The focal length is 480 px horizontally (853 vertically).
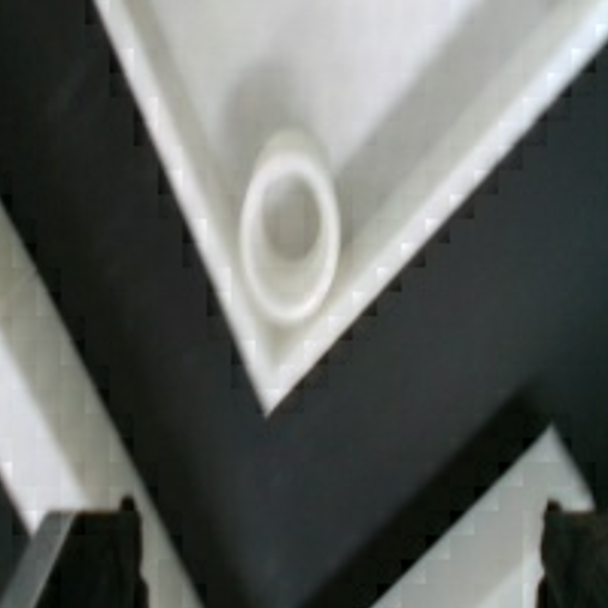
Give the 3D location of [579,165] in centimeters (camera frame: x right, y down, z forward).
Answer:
(10.5, -3.0, 18.2)

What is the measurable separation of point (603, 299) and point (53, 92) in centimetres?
21.6

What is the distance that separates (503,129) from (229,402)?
0.118 metres

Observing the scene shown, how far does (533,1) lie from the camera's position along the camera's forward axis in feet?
0.559

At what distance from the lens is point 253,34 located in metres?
0.171

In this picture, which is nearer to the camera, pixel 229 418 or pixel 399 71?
pixel 399 71

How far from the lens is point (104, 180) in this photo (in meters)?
0.181

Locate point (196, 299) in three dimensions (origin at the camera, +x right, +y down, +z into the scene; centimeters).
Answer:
(-4.3, -0.1, 19.0)

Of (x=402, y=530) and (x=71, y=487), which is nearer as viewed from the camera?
(x=71, y=487)

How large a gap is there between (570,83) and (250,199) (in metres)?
0.121

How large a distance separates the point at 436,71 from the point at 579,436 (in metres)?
0.108

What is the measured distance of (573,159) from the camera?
0.182 meters

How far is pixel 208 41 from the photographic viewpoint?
171mm

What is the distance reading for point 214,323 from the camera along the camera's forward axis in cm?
19.2

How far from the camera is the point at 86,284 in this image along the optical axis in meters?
0.188

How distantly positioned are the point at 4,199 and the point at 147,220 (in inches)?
2.08

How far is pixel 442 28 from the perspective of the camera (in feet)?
0.564

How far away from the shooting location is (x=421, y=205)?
156 millimetres

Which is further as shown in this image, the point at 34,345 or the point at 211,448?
the point at 211,448

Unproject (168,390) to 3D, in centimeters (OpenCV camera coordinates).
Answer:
(-5.5, 2.0, 19.7)
